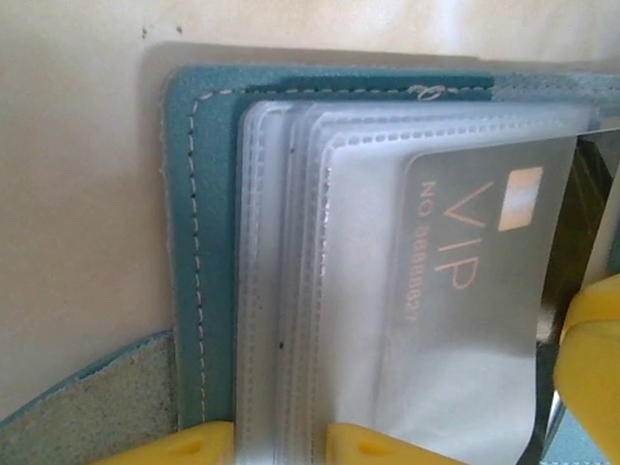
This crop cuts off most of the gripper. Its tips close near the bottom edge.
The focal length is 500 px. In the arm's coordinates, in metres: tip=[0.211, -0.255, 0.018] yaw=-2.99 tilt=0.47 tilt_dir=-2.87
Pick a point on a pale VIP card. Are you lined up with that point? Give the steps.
Pale VIP card: at (475, 297)
Where the gripper would land: (280, 445)
Gap right in the picture: about 0.039 m
Gap up in the picture: about 0.025 m
Picture right, in the arm's axes = (cos(yaw), sin(yaw)) = (cos(-2.99), sin(-2.99)) = (-0.989, -0.151)
Picture up, in the arm's axes = (-sin(yaw), cos(yaw)) = (0.151, -0.989)
Move = gap right * picture right + gap up * picture up = 0.039 * (-0.989, -0.151) + 0.025 * (0.151, -0.989) = (-0.035, -0.031) m
New position = tip + move = (0.211, -0.255) + (-0.035, -0.031) = (0.176, -0.286) m
Length of the move = sqrt((-0.035)^2 + (-0.031)^2) = 0.047 m
Lined up (within 0.02 m)? 0.047 >= 0.02, so no
